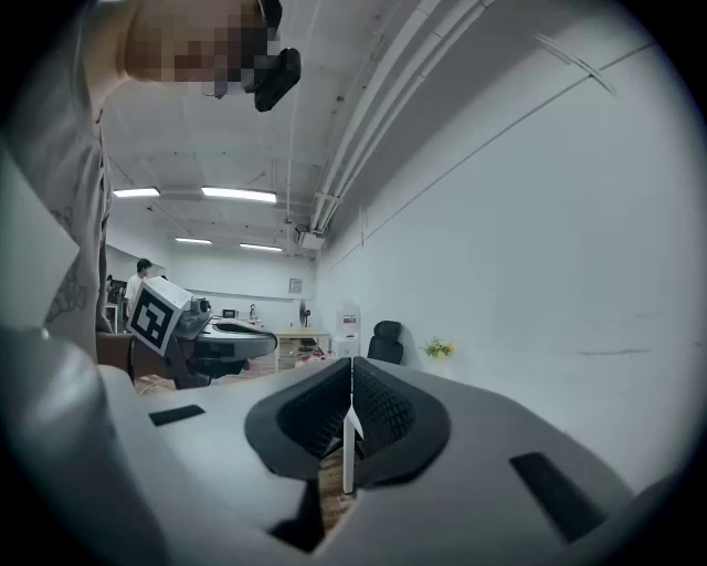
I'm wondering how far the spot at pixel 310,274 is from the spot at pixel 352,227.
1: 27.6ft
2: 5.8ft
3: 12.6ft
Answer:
3
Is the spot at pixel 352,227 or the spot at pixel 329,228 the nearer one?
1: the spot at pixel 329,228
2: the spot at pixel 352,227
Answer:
2
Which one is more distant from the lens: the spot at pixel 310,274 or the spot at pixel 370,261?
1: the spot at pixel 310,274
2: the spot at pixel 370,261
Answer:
1
